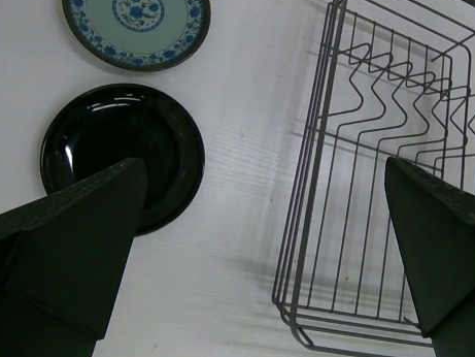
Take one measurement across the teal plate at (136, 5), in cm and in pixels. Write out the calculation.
Actual size ≈ 14.9 cm
Opposite edges: (63, 5), (209, 5)
Size in pixels = 209 − 63 = 146 px
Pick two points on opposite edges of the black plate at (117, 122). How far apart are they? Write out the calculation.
Actual size ≈ 15.1 cm
Opposite edges: (53, 119), (199, 185)
Size in pixels = √((199 − 53)² + (185 − 119)²) = 160 px
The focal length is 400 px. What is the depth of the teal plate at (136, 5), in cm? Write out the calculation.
Distance = focal length × actual size ÷ size in pixels = 400 × 14.9 ÷ 146 = 40.8 cm
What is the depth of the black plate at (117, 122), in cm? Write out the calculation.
Distance = focal length × actual size ÷ size in pixels = 400 × 15.1 ÷ 160 = 37.8 cm
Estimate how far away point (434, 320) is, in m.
0.104
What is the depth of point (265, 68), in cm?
48.5
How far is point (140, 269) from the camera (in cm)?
38.8
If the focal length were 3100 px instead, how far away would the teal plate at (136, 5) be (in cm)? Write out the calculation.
Distance = focal length × actual size ÷ size in pixels = 3100 × 14.9 ÷ 146 = 316.4 cm
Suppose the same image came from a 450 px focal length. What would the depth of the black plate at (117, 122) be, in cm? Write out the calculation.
Distance = focal length × actual size ÷ size in pixels = 450 × 15.1 ÷ 160 = 42.5 cm
